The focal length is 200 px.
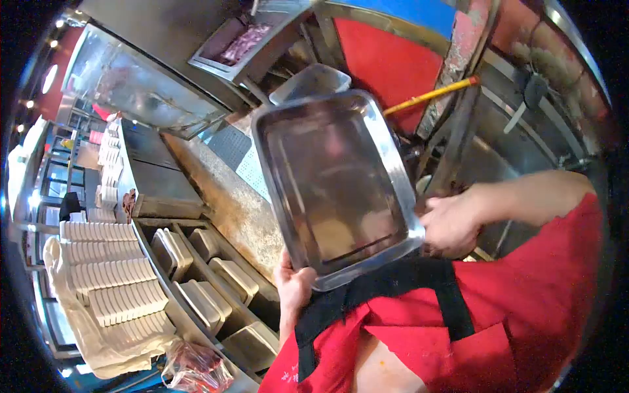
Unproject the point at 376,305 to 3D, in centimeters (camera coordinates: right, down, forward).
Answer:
(7.0, 12.8, 19.8)

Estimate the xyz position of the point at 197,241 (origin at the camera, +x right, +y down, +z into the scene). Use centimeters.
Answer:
(-85.2, 34.1, 126.2)

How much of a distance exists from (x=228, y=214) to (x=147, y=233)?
72.0 cm

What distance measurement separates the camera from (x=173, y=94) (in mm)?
1018

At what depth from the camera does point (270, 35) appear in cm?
67.3

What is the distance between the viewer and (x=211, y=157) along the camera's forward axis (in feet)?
5.514

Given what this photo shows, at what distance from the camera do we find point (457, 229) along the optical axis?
8.04 inches

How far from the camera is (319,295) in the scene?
0.970 ft

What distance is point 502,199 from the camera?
18.7cm

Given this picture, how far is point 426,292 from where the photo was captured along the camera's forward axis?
17.1 cm

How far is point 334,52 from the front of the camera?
84.7 cm

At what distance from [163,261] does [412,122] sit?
1.558m

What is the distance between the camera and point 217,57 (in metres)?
0.928

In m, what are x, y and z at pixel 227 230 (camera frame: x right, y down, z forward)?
(-0.701, 0.294, 1.500)
